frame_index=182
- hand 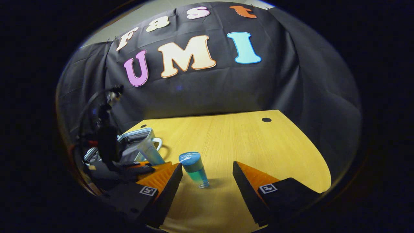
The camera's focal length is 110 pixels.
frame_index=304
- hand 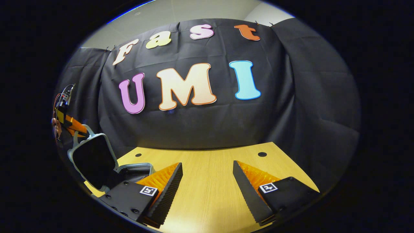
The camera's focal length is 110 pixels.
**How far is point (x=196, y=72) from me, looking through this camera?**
From the lens, point (x=196, y=72) is about 60.4 centimeters away.

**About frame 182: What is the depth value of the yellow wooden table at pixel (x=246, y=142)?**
The distance between the lens and the yellow wooden table at pixel (x=246, y=142) is 39.1 centimeters.

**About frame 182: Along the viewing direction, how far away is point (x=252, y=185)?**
The camera sees point (x=252, y=185) at a depth of 8.0 centimeters.

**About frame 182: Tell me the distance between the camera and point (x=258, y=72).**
Along the camera's viewing axis, point (x=258, y=72) is 52.2 centimeters out.

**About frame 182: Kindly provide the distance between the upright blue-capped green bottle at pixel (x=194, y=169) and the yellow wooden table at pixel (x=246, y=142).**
The distance separating the upright blue-capped green bottle at pixel (x=194, y=169) and the yellow wooden table at pixel (x=246, y=142) is roughly 29.1 centimeters.

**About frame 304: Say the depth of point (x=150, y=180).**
The camera depth at point (x=150, y=180) is 8.6 centimeters.

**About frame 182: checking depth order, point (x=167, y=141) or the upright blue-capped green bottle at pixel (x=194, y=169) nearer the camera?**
For point (x=167, y=141) versus the upright blue-capped green bottle at pixel (x=194, y=169), closer to the camera is the upright blue-capped green bottle at pixel (x=194, y=169).

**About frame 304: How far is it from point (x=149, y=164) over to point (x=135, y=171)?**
The 3D distance between point (x=149, y=164) and point (x=135, y=171) comes to 11.7 centimeters.

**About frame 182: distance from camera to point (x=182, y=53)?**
In camera coordinates, point (x=182, y=53) has a depth of 54.1 centimeters.

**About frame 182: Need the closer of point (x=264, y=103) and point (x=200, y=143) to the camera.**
Of point (x=264, y=103) and point (x=200, y=143), the one in front from the camera's view is point (x=200, y=143).

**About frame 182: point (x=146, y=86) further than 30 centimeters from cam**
Yes

